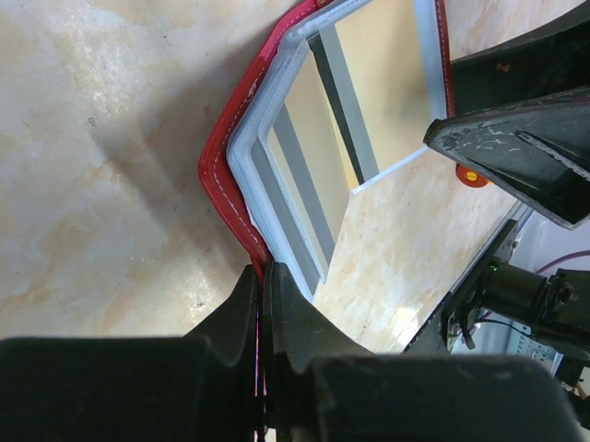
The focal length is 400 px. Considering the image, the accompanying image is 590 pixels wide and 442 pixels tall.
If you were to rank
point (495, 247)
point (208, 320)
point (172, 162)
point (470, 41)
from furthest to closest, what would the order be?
point (495, 247), point (470, 41), point (172, 162), point (208, 320)

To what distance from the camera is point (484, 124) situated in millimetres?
177

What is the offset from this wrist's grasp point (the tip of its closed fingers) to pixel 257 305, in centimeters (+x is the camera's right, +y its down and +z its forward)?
(0.0, 0.4, -3.9)

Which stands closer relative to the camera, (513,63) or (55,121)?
(55,121)

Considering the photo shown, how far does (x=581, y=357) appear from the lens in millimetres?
422

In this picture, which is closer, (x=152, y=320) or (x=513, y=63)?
(x=152, y=320)

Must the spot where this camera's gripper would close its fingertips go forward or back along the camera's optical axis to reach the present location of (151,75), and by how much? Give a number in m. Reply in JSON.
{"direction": "back", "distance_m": 0.025}

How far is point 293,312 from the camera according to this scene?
4.02 inches

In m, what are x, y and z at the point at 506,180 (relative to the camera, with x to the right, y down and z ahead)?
(0.099, -0.019, 0.193)

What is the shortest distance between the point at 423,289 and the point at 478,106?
0.671 ft

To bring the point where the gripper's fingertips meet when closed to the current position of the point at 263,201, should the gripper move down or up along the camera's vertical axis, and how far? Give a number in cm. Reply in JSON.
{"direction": "up", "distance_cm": 2.6}

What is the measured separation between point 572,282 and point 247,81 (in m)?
0.442

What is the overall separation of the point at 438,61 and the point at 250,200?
135mm

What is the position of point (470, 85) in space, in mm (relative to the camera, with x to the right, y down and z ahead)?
(94, -73, 220)

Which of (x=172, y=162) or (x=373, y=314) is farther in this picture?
(x=373, y=314)

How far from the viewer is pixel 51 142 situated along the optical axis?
0.108 meters

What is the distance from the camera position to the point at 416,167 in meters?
0.291

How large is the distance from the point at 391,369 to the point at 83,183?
0.114 m

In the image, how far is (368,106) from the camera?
189 millimetres

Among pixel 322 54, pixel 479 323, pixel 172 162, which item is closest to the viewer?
pixel 172 162

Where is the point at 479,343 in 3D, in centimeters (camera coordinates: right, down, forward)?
(28.8, 19.1, 63.9)

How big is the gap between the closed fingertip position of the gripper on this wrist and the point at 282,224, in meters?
0.019

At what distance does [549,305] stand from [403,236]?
24.2 centimetres

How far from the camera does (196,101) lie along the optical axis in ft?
0.457

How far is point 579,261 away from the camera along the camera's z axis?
0.721 meters

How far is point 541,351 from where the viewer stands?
0.782 meters

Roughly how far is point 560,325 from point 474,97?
319mm
